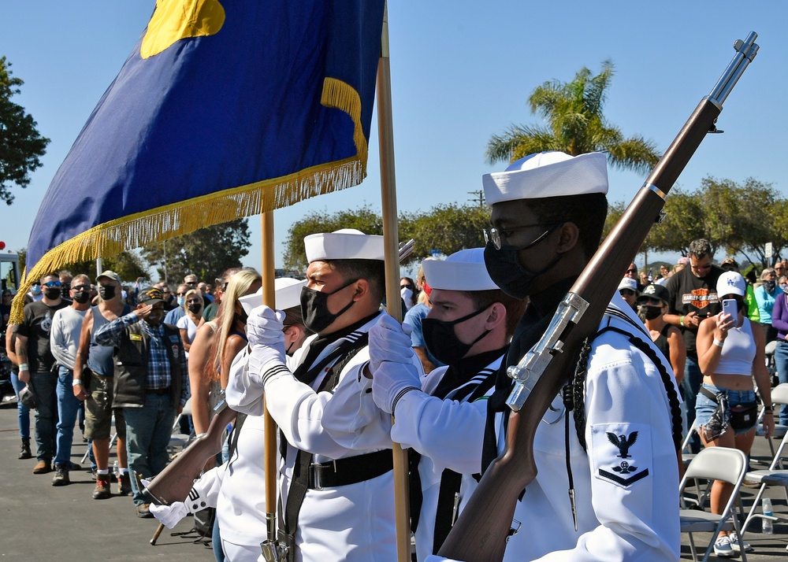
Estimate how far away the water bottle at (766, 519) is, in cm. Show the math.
Edge pixels: (767, 497), (767, 534)
True span ~ 30.6 cm
Span in pixels = 534 - 497 = 37 px
Focal length ~ 820 px
Distance from the camera = focal length * true span / span in pixels = 820 * 30.6 / 37 = 678.2 cm
